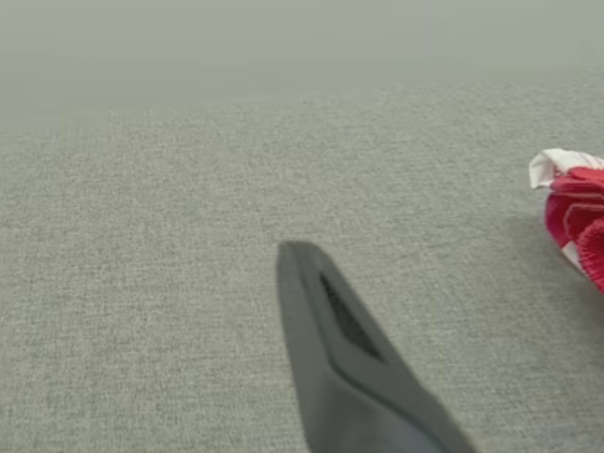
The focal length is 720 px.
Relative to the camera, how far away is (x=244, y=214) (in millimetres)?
317

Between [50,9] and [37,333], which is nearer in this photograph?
[37,333]

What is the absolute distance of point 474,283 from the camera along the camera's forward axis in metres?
0.291

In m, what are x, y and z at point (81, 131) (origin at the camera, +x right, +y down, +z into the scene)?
(-0.120, -0.053, 0.390)

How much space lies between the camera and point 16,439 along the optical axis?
0.211 meters

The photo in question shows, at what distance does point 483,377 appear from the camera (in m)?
0.253

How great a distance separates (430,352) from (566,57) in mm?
607

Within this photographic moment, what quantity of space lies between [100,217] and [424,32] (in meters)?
0.512

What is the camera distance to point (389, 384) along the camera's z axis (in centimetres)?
8.8

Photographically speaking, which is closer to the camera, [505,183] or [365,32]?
[505,183]

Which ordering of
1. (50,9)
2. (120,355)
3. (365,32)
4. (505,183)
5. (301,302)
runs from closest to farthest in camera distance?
(301,302), (120,355), (505,183), (50,9), (365,32)

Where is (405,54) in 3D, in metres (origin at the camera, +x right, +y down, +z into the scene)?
(0.097, -0.167, 0.754)

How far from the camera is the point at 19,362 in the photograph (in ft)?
0.773

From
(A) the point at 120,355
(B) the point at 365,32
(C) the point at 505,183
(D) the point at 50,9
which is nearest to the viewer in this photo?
(A) the point at 120,355

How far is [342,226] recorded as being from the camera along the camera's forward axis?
0.314 meters

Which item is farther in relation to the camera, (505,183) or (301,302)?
(505,183)

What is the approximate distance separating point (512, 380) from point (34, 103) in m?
0.588

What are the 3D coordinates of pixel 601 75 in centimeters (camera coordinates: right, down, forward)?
(16.8, -8.8, 47.4)

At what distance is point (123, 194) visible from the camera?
0.328 metres

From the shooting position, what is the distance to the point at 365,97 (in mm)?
440

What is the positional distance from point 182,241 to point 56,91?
47.2cm

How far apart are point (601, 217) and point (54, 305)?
0.189m

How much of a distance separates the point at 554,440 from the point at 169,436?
0.364ft
